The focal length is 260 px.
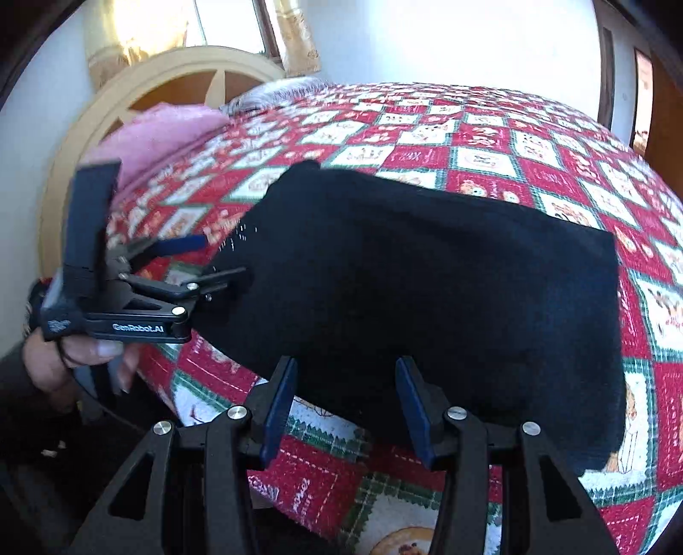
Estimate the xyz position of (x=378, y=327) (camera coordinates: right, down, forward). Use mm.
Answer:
(17, 18, 126)

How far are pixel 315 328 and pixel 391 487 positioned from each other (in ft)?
0.299

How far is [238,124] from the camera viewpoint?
0.764 m

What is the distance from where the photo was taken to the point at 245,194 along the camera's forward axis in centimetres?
28.8

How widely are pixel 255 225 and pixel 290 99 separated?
3.982ft

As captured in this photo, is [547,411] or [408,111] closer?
[547,411]

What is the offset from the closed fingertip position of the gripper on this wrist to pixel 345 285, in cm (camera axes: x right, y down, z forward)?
(0.0, -3.9, 1.5)

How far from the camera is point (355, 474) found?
10.5 centimetres

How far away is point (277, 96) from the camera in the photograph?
3.297 ft

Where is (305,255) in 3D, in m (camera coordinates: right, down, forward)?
(-0.025, -0.022, 0.168)

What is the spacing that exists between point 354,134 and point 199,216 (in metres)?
0.284

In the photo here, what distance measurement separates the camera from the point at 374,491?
0.098 meters

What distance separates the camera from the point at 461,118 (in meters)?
0.407

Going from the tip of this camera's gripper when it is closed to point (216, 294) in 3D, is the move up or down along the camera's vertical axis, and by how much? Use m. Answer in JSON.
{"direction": "up", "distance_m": 0.033}

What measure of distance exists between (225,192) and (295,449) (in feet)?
1.036

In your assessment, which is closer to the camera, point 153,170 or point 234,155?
point 234,155

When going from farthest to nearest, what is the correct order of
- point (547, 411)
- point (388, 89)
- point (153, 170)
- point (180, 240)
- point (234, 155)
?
1. point (388, 89)
2. point (153, 170)
3. point (234, 155)
4. point (180, 240)
5. point (547, 411)

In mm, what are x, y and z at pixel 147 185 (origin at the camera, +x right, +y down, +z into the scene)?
(-517, -274, 507)

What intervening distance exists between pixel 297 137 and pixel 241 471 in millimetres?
511

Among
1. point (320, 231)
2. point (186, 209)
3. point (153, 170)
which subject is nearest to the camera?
point (320, 231)

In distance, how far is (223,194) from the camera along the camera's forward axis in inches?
12.06

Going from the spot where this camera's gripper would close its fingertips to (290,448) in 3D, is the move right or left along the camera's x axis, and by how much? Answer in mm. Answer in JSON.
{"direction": "left", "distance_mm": 29}

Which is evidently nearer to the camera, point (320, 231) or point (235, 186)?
point (320, 231)

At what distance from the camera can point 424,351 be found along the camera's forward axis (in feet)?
0.369

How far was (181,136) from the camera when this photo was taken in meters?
0.617

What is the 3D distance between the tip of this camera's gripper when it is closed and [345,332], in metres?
0.015

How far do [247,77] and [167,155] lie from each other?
1000 millimetres
